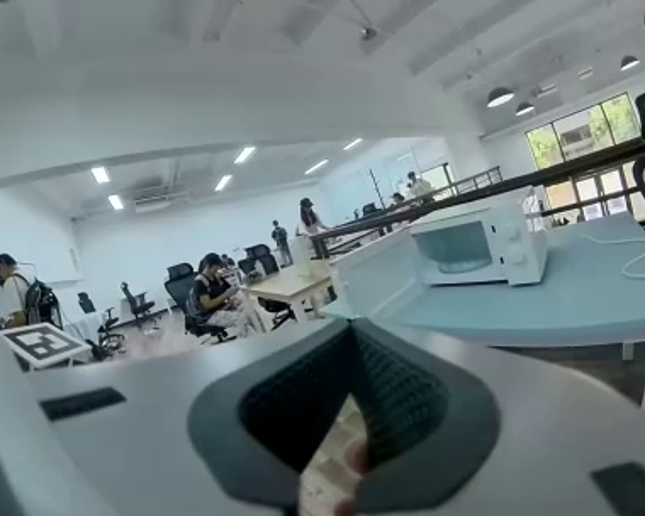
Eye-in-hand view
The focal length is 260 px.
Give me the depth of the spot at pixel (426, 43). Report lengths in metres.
3.367m
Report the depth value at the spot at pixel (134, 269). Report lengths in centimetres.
530.2cm
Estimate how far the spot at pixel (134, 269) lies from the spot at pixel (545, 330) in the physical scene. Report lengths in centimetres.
672.1cm
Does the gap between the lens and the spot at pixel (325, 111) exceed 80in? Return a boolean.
True
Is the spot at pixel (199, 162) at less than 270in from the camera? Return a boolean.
True
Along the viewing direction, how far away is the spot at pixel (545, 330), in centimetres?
44.9cm
